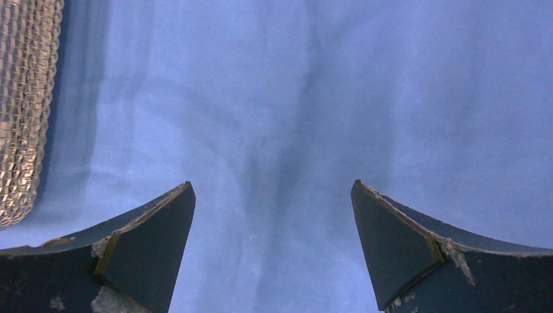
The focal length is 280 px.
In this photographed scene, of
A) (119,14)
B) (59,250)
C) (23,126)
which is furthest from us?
(119,14)

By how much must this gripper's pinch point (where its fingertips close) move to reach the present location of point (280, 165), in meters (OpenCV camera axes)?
(0.005, -0.011, 0.050)

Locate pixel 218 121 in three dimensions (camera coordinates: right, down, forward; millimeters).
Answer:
(-41, -26, 202)

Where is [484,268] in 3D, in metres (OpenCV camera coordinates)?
(0.042, 0.022, 0.055)

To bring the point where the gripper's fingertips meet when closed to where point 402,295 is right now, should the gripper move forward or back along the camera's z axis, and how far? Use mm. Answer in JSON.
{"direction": "back", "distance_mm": 58}

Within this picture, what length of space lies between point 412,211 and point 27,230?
0.849 ft

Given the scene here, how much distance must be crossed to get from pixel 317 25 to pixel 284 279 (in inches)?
7.13

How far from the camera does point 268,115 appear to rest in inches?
7.87

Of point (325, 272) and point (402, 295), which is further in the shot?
point (325, 272)

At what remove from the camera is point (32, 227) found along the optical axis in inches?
8.15

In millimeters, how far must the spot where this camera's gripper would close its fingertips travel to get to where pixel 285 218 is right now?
57

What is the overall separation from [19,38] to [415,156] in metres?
0.269

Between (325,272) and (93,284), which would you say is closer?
(93,284)

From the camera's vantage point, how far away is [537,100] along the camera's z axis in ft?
0.629

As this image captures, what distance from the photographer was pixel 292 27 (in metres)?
0.200

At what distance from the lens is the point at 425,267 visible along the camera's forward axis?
0.254 ft

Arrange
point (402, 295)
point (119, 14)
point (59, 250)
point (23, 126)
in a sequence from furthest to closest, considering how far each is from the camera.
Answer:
point (119, 14)
point (23, 126)
point (402, 295)
point (59, 250)

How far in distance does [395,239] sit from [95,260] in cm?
8.9

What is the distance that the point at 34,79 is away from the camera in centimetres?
18.9

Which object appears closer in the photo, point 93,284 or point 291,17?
point 93,284

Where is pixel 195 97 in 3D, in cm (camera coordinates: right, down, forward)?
(-5.7, -4.3, 20.2)

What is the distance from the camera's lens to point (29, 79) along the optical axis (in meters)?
0.185

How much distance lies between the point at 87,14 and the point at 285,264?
0.234 m

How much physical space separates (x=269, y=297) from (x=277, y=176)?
0.281 feet

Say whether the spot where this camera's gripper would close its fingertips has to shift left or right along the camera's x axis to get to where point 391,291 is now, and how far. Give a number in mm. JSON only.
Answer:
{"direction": "right", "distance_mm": 43}

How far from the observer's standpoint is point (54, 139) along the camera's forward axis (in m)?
0.207

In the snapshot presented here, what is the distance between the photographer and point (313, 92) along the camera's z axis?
0.199m
